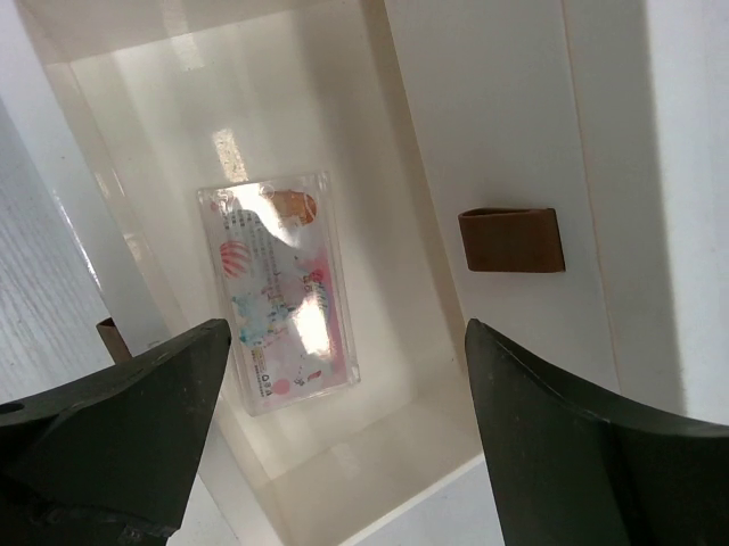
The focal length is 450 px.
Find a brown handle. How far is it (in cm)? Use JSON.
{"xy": [513, 240], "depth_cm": 14.2}
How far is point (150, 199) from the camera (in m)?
0.201
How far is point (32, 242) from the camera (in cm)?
25.3
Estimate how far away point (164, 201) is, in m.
0.203
